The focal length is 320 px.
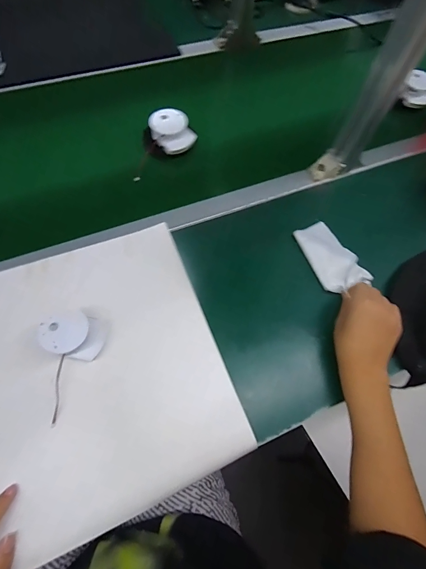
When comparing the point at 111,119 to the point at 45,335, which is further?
the point at 111,119

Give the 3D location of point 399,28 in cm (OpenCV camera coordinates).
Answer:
(23.9, -32.7, 41.1)

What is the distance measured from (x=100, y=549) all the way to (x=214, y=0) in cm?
120.3

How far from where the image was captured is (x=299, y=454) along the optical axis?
0.85 metres

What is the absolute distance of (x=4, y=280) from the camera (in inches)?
18.95

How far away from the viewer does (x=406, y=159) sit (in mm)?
612

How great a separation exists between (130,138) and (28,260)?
425 mm

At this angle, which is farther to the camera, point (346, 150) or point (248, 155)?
point (248, 155)

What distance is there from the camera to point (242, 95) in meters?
0.87

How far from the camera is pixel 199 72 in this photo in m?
0.79

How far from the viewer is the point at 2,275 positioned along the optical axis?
48.2 centimetres

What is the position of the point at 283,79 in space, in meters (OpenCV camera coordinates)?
(0.191, -0.552, 0.866)

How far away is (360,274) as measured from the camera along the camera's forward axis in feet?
1.66

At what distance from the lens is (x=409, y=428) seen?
0.72m

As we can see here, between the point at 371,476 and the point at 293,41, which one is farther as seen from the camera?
the point at 293,41

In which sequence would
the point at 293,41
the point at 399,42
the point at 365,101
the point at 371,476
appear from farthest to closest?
the point at 293,41 → the point at 365,101 → the point at 399,42 → the point at 371,476

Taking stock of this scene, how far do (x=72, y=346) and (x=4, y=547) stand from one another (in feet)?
0.73

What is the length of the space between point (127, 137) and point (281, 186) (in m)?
0.41

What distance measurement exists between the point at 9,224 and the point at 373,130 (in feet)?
2.03

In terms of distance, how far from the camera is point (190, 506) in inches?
19.97

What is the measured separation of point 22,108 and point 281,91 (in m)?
0.65

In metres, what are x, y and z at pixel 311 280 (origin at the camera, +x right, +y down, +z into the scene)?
(0.159, -0.007, 0.518)

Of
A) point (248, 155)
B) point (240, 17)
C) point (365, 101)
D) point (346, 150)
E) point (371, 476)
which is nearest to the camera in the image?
point (371, 476)
